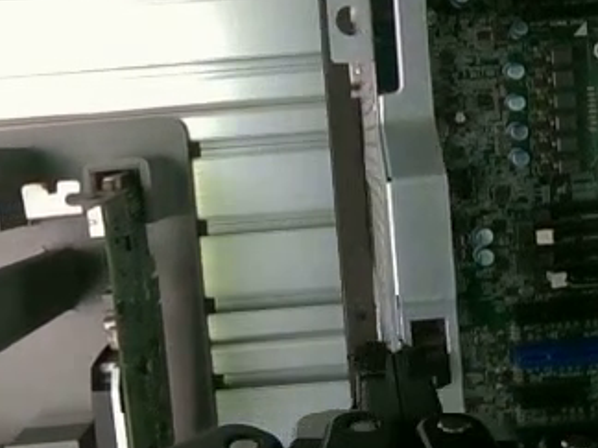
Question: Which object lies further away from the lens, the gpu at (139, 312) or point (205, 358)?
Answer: point (205, 358)

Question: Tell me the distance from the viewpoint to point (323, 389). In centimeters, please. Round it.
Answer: approx. 38 cm

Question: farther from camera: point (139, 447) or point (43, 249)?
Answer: point (43, 249)

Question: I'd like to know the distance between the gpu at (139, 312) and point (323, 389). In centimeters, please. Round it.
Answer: approx. 11 cm

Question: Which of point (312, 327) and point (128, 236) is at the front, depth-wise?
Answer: point (128, 236)

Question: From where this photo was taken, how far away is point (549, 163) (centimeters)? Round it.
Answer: approx. 34 cm

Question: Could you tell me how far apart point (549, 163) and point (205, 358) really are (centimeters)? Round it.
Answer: approx. 20 cm

